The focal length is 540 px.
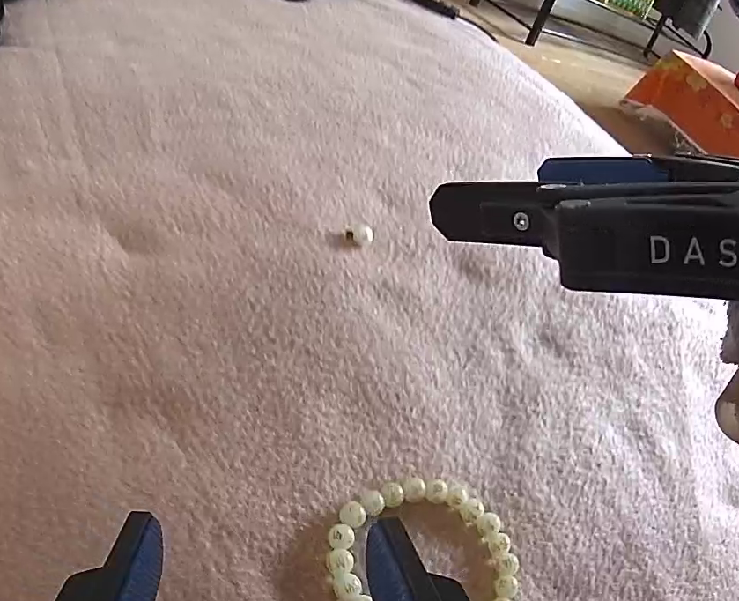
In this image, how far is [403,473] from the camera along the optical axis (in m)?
0.170

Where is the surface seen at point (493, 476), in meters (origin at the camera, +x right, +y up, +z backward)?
(0.045, -0.059, -0.181)

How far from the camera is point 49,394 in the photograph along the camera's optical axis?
5.75 inches

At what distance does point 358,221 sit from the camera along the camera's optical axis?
9.50 inches

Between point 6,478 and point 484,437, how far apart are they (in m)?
0.160

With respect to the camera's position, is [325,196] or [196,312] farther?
[325,196]

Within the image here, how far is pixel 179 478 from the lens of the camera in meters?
0.144

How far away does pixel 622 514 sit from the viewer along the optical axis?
0.190 meters

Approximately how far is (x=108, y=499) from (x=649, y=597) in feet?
0.659

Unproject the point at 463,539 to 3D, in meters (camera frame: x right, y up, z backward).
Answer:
(0.033, -0.075, -0.162)

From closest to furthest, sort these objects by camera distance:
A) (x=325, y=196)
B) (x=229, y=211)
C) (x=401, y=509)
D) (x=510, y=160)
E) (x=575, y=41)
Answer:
(x=401, y=509) < (x=229, y=211) < (x=325, y=196) < (x=510, y=160) < (x=575, y=41)

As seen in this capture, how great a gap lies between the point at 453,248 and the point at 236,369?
12.3 cm

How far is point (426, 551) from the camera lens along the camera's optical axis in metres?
0.156

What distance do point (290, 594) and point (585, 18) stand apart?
276.7 centimetres

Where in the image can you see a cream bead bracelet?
(443,531)

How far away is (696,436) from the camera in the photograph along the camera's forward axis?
0.234 meters

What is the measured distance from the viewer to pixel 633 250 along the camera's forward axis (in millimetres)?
109

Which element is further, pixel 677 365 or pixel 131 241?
pixel 677 365
